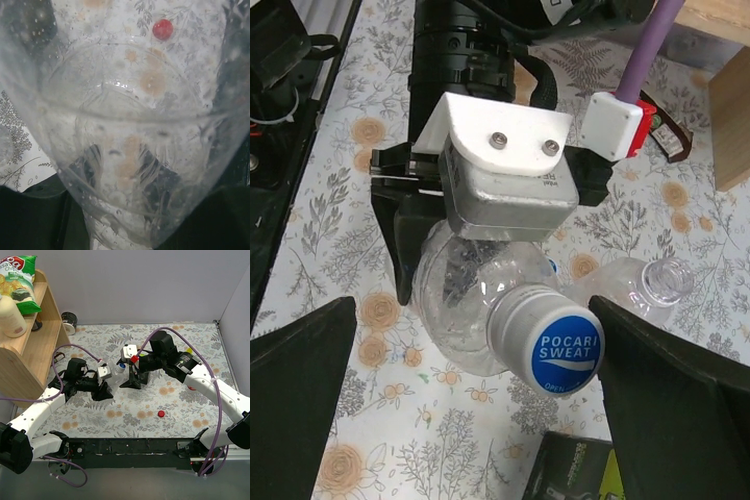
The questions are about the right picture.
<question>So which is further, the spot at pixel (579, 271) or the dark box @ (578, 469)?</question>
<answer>The spot at pixel (579, 271).</answer>
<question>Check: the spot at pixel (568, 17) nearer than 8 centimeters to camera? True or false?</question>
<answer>False.</answer>
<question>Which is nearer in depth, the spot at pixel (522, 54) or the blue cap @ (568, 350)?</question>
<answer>The blue cap @ (568, 350).</answer>
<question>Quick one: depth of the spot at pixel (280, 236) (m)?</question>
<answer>0.413 meters.</answer>
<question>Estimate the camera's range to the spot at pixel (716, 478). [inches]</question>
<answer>2.9 inches.</answer>
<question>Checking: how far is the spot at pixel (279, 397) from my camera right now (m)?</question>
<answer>0.088 meters.</answer>
